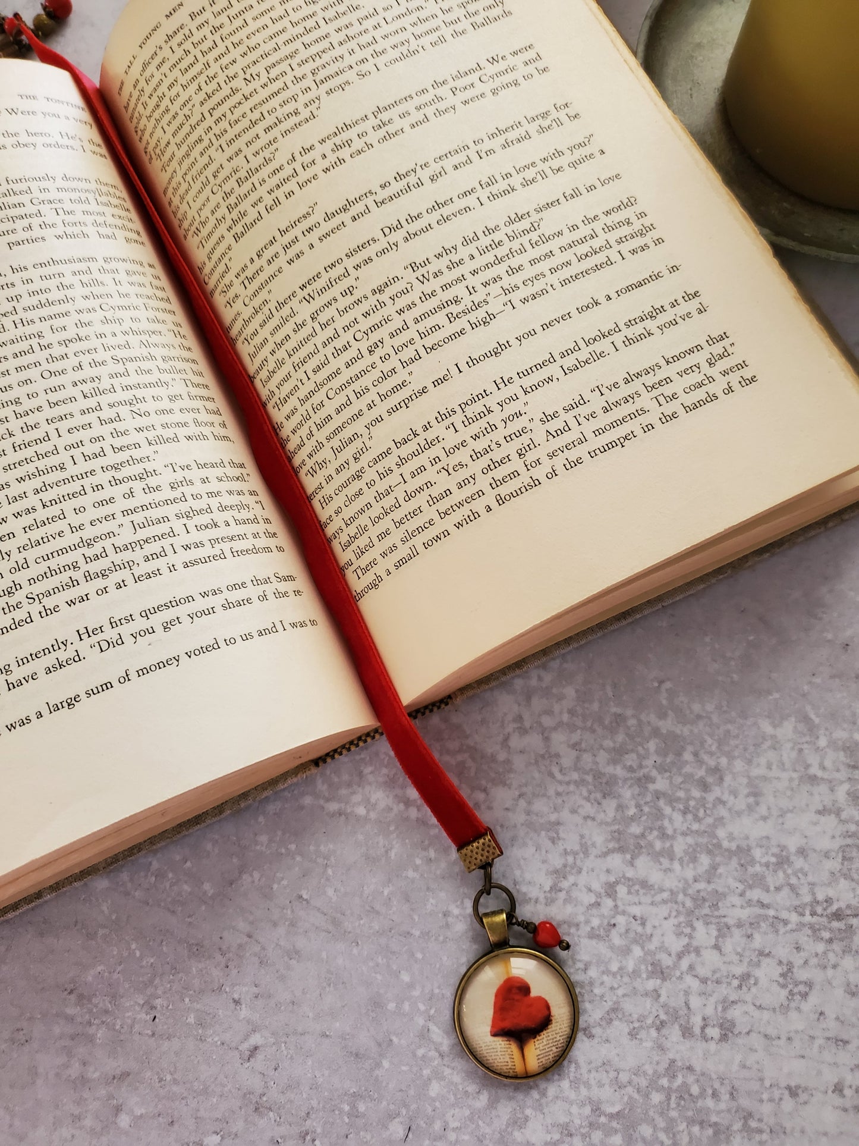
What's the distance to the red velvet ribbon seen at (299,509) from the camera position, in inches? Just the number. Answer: 10.8
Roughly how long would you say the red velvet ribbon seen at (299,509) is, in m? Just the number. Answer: 0.215
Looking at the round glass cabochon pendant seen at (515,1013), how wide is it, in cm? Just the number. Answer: 2.9
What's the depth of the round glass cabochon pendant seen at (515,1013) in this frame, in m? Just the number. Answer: 0.251
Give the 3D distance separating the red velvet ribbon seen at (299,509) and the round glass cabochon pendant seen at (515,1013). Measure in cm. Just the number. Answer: 12.3
